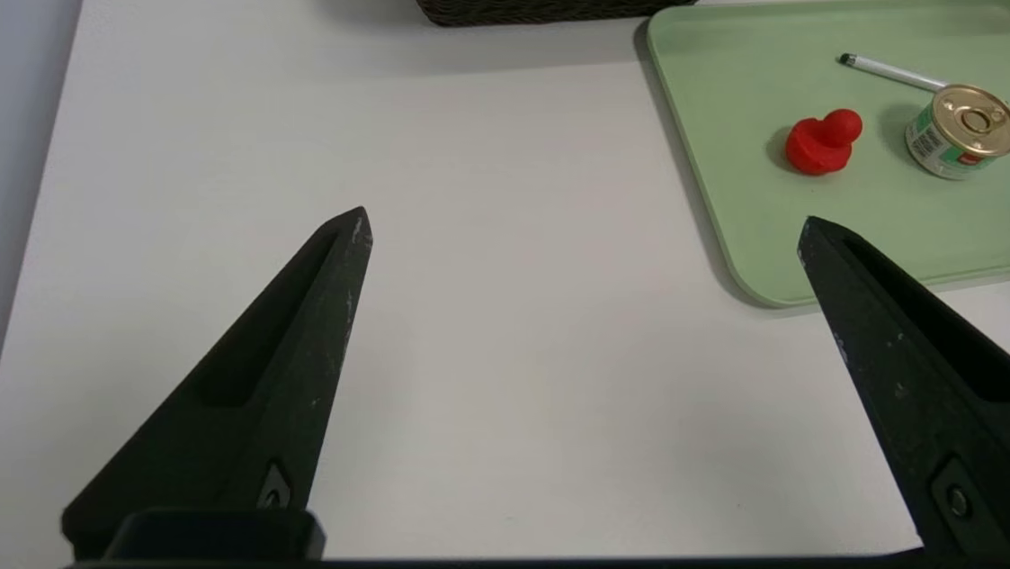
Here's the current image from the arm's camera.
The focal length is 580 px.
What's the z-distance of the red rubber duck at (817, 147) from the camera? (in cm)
40.6 centimetres
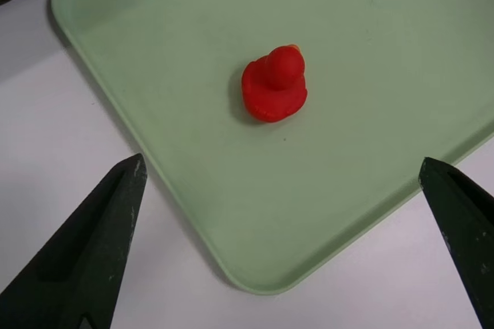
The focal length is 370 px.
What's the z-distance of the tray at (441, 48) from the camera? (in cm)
29.6 centimetres
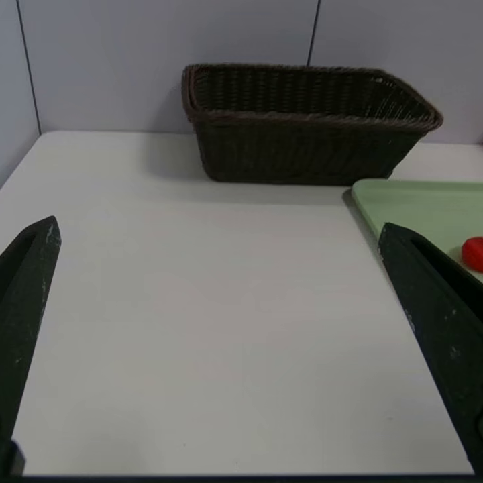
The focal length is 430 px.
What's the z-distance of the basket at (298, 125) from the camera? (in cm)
45.9 centimetres
